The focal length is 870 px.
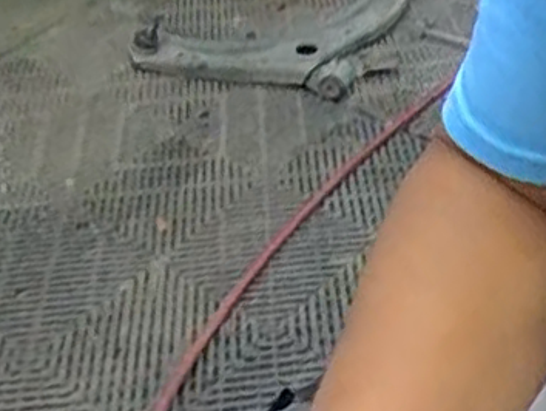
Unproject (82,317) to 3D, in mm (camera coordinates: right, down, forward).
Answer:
(-230, 135, 1074)

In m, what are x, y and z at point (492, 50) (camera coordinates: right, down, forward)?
(0.091, -0.064, 0.353)

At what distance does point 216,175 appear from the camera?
1.243 meters

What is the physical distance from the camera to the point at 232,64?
1.424 metres

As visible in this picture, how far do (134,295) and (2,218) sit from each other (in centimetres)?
26.2

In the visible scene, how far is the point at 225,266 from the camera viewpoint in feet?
3.629

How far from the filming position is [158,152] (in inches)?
51.17

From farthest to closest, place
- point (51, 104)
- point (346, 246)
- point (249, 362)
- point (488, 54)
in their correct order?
point (51, 104) → point (346, 246) → point (249, 362) → point (488, 54)

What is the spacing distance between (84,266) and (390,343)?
864 millimetres

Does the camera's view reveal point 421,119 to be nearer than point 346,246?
No

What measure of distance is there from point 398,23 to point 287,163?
1.251 feet

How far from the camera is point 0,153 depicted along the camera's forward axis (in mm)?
1347

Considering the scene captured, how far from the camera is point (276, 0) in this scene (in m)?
1.594

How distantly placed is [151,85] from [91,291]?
0.437 metres

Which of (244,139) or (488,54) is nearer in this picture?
(488,54)

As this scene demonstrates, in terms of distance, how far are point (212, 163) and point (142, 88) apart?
23.9 centimetres

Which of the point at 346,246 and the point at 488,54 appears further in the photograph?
the point at 346,246

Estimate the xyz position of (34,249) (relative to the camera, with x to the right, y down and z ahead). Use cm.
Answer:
(-31.5, 5.8, 117.4)

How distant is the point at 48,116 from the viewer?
1.399 metres

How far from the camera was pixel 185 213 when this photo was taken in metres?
1.191

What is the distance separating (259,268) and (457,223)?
0.726m

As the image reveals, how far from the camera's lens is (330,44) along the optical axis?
1403mm

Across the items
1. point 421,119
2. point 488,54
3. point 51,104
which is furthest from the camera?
point 51,104
